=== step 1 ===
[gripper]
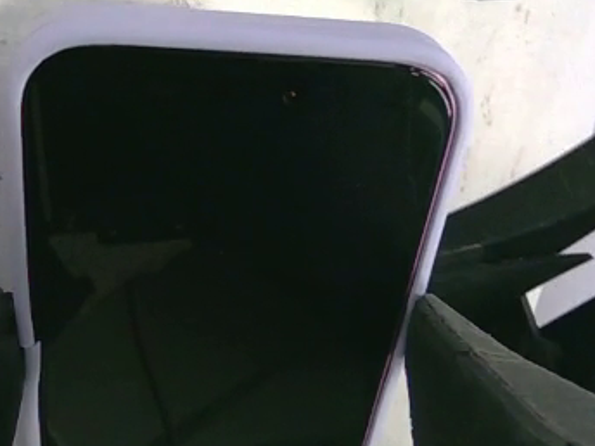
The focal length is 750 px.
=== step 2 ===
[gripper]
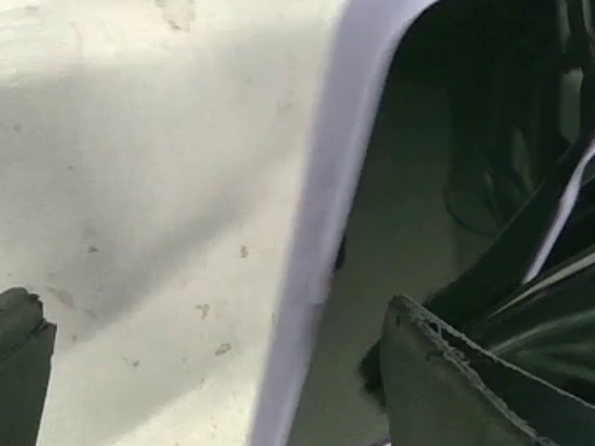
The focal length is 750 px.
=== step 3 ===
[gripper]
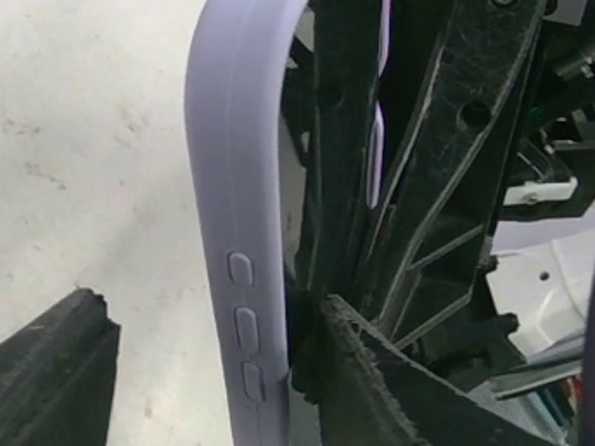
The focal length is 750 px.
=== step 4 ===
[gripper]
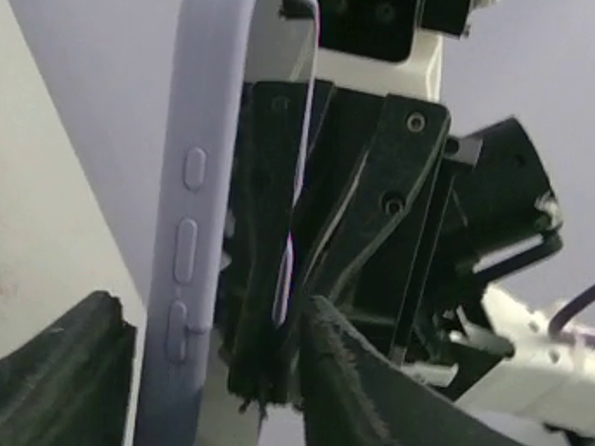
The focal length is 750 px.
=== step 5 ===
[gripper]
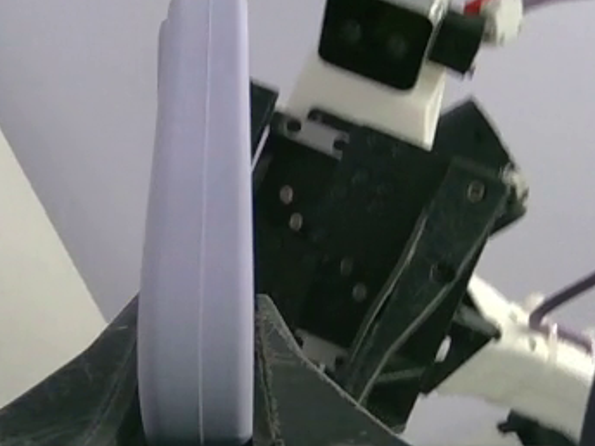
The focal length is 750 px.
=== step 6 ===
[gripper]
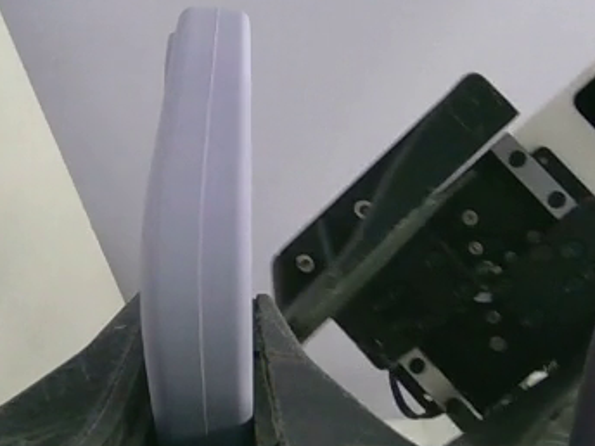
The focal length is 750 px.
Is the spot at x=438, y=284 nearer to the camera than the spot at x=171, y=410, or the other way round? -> the spot at x=171, y=410
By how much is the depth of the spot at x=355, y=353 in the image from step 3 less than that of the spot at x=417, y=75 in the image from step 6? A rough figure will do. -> 672 millimetres
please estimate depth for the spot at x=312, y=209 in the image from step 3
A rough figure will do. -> 189 millimetres
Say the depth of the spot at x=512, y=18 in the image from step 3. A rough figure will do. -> 199 millimetres
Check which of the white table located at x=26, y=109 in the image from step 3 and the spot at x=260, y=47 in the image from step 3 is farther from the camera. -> the white table located at x=26, y=109 in the image from step 3
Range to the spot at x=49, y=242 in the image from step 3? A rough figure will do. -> 410 millimetres
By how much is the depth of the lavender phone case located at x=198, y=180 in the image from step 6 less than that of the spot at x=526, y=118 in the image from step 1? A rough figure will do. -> 392 millimetres
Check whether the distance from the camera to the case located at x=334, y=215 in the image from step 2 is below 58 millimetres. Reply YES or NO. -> NO
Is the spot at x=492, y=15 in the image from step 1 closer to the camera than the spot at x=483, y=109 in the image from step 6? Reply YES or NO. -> NO
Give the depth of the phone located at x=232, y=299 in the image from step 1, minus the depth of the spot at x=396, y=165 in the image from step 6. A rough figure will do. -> -117 millimetres
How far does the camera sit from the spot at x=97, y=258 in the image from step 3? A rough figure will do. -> 436 millimetres
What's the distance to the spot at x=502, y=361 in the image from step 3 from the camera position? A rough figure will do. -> 517 millimetres
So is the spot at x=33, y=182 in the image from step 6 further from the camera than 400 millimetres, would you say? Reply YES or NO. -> YES
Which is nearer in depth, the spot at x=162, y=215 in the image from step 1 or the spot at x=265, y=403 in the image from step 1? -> the spot at x=162, y=215 in the image from step 1
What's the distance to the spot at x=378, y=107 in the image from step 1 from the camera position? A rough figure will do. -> 122 millimetres
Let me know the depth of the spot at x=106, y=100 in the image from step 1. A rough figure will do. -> 113 millimetres
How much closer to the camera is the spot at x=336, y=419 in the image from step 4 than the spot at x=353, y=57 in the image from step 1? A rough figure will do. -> 32 millimetres
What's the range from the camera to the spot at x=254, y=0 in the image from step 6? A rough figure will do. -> 750 millimetres
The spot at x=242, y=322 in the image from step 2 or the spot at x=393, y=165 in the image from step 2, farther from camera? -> the spot at x=242, y=322 in the image from step 2
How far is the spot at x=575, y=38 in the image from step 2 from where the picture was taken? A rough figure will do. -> 137 millimetres
